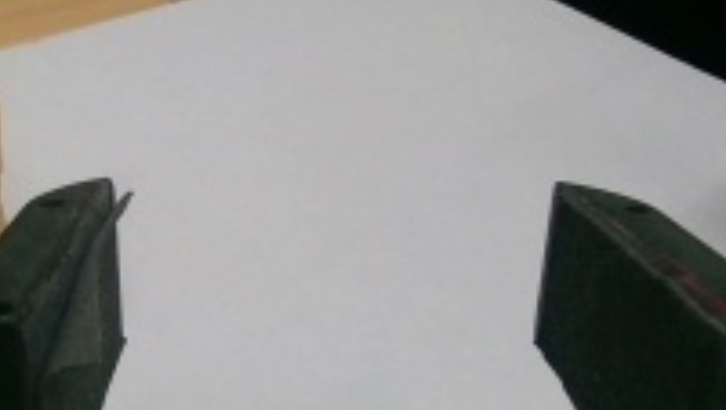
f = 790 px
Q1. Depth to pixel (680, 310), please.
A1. About 8.0 cm

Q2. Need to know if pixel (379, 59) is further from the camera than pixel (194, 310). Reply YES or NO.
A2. YES

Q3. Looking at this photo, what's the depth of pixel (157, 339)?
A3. About 29.6 cm

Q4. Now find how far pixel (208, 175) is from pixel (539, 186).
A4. About 18.2 cm

